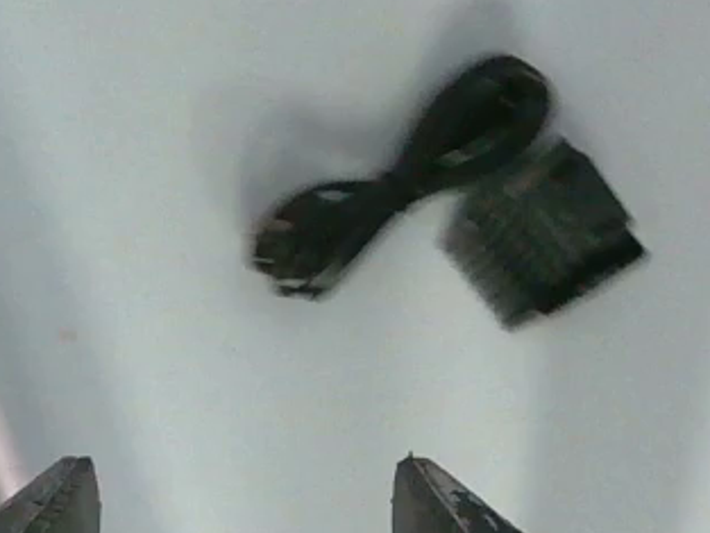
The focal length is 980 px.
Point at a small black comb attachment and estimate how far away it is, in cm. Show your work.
Position in the image: (538, 239)
Edges: (467, 277), (611, 191)
Size in pixels = sqrt((611 - 467)^2 + (277 - 191)^2) = 168 px
Real size ≈ 5.3 cm
Depth = focal length * real size / size in pixels = 980 * 5.3 / 168 = 30.9 cm
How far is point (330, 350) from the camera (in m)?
0.32
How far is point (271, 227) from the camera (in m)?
0.29
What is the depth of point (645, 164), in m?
0.34
